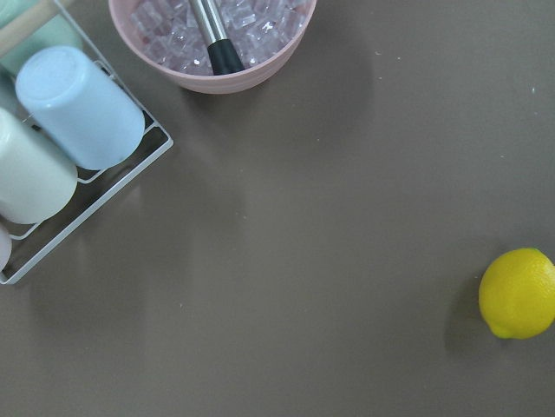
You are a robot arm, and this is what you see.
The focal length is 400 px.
depth reading for the point at (232, 213)	43.2 cm
the point at (31, 274) depth (from camera)	42.0 cm
the point at (303, 109) camera depth	45.4 cm
